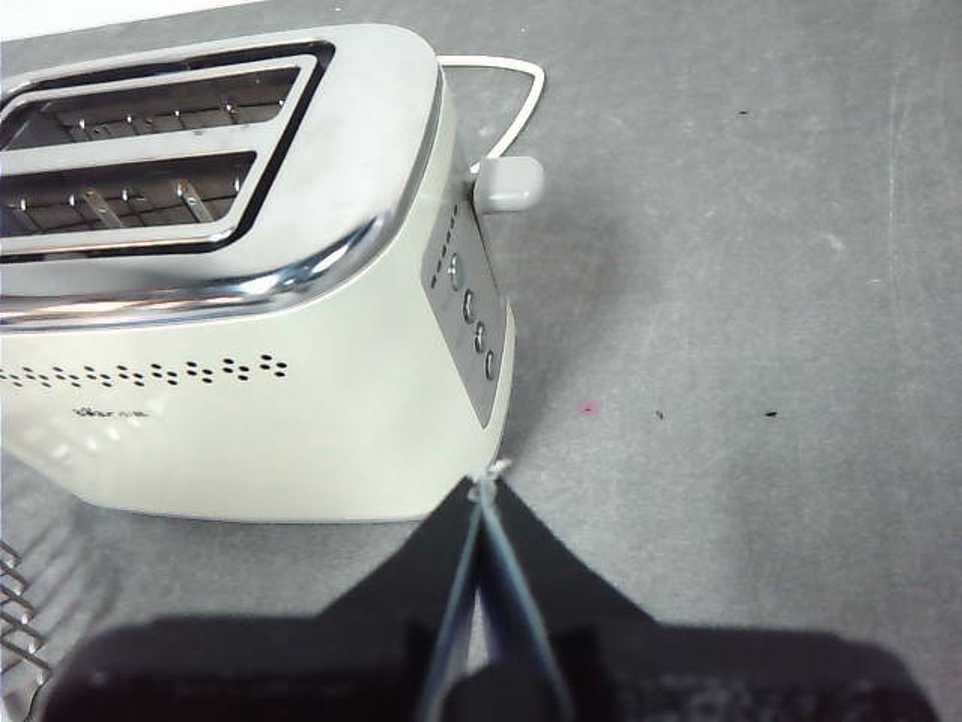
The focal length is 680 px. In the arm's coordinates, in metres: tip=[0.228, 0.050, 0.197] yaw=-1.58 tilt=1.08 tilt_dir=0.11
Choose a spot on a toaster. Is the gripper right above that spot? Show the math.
Toaster: at (259, 322)
Going straight down, the gripper lands at: (584, 718)
Error right in the image ≈ -0.077 m
Error up in the image ≈ 0.074 m
Image right, in the arm's axes = (cos(yaw), sin(yaw)) = (cos(-1.58), sin(-1.58)) = (-0.009, -1.000)
Image up, in the arm's axes = (-sin(yaw), cos(yaw)) = (1.000, -0.009)
Move = error right · image right + error up · image up = -0.077 · (-0.009, -1.000) + 0.074 · (1.000, -0.009) = (0.075, 0.076) m
New position = tip + move = (0.228, 0.050) + (0.075, 0.076) = (0.303, 0.126) m
Distance to move = √(0.075² + 0.076²) = 0.107 m
Lined up (within 0.02 m)? 0.107 ≥ 0.02, so no
